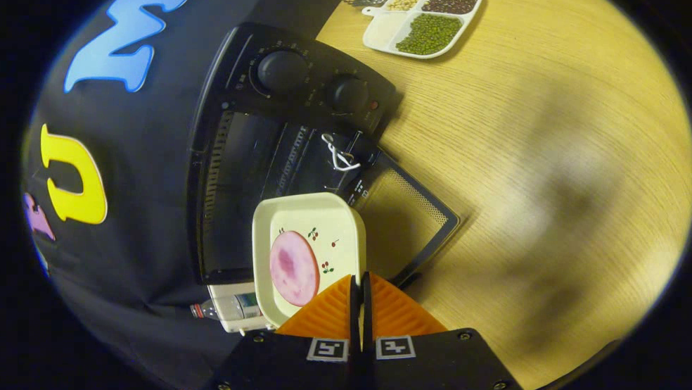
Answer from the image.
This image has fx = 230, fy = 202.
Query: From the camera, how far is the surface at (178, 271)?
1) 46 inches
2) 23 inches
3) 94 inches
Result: 2) 23 inches
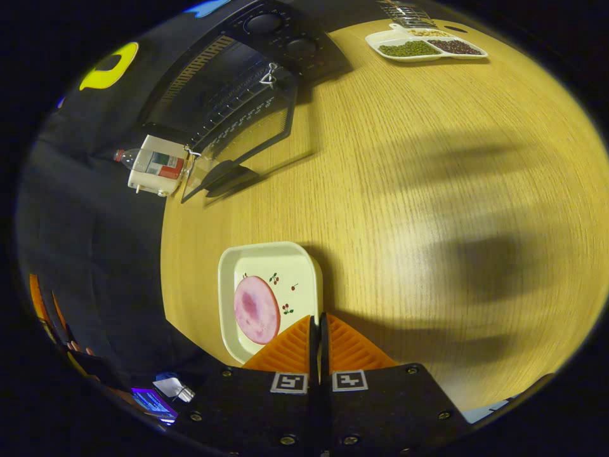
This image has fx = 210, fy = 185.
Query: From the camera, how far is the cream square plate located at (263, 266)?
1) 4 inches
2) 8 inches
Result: 2) 8 inches
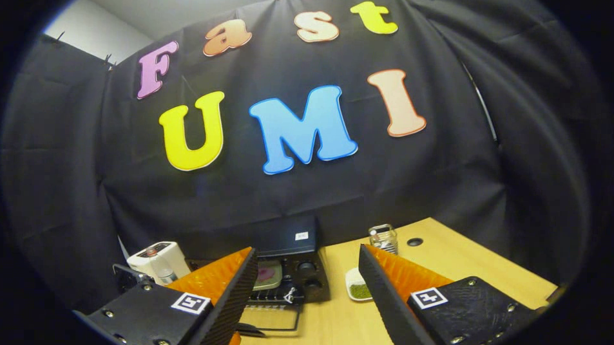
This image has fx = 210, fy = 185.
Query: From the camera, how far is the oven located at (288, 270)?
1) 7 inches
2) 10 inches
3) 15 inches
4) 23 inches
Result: 3) 15 inches
